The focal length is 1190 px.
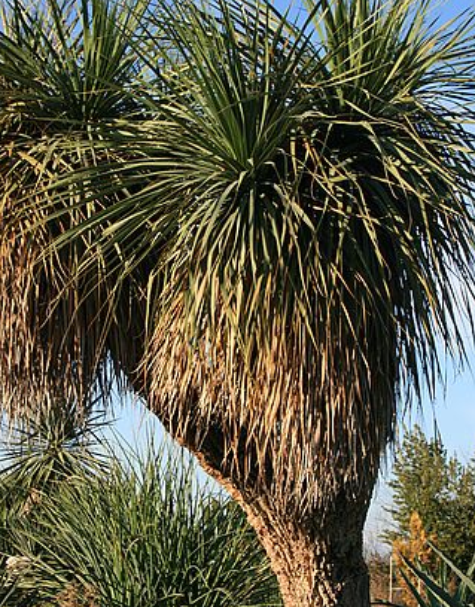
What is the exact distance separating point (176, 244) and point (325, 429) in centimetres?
146

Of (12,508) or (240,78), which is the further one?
(12,508)

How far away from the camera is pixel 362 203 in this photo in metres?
7.20

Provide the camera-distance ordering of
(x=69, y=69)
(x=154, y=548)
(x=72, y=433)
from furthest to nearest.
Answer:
(x=72, y=433), (x=154, y=548), (x=69, y=69)

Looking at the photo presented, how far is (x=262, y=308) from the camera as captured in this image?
706 centimetres

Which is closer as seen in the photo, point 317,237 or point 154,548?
point 317,237

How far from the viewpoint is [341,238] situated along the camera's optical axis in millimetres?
7139

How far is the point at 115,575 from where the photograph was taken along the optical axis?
10730 millimetres

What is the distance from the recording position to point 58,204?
8180 millimetres

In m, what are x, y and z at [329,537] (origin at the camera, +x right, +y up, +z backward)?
(0.62, -1.59, -8.03)

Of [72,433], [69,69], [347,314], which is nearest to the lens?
[347,314]

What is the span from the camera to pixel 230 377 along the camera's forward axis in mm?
7096

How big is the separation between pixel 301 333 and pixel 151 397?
62.5 inches

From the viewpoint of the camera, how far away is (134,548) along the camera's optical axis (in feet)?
35.6

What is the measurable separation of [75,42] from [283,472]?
3.42 m

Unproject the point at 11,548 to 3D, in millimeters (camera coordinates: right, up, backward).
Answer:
(-2740, -2966, -14400)

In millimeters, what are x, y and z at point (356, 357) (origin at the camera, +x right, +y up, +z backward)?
(721, -329, -7195)

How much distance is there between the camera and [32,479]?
15.9 meters

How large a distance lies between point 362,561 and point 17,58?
431 cm

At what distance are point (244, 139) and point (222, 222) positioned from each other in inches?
20.8

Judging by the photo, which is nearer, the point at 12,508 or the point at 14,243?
the point at 14,243

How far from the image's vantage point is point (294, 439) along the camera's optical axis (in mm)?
7113

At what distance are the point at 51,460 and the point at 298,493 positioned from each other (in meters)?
9.36
